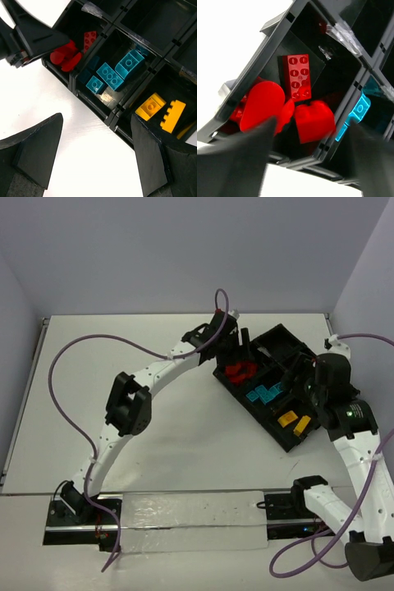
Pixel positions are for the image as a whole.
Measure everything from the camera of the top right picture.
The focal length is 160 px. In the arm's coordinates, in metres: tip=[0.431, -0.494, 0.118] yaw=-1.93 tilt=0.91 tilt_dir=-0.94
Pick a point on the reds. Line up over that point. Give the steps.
Reds: at (298, 78)
Going straight down, the gripper lands at: (297, 112)
Error right in the image ≈ 0.025 m
Error up in the image ≈ 0.035 m
Image right, in the arm's axes = (cos(yaw), sin(yaw)) = (cos(-1.93), sin(-1.93)) = (-0.352, -0.936)
Image up, in the arm's axes = (-sin(yaw), cos(yaw)) = (0.936, -0.352)
Move = error right · image right + error up · image up = 0.025 · (-0.352, -0.936) + 0.035 · (0.936, -0.352) = (0.024, -0.036) m
Goal = tip + move = (0.431, -0.494) + (0.024, -0.036) = (0.455, -0.530) m
Distance to move = √(0.024² + (-0.036)²) = 0.043 m
Lined up to begin with (within 0.02 m)? 0.043 ≥ 0.02, so no
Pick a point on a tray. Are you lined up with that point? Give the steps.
Tray: at (249, 78)
Going straight down, the gripper lands at: (297, 112)
Error right in the image ≈ -0.049 m
Error up in the image ≈ 0.037 m
Image right, in the arm's axes = (cos(yaw), sin(yaw)) = (cos(-1.93), sin(-1.93)) = (-0.352, -0.936)
Image up, in the arm's axes = (-sin(yaw), cos(yaw)) = (0.936, -0.352)
Move = error right · image right + error up · image up = -0.049 · (-0.352, -0.936) + 0.037 · (0.936, -0.352) = (0.052, 0.033) m
Goal = tip + move = (0.431, -0.494) + (0.052, 0.033) = (0.483, -0.461) m
Distance to move = √(0.052² + 0.033²) = 0.062 m
Lined up (within 0.02 m)? 0.062 ≥ 0.02, so no
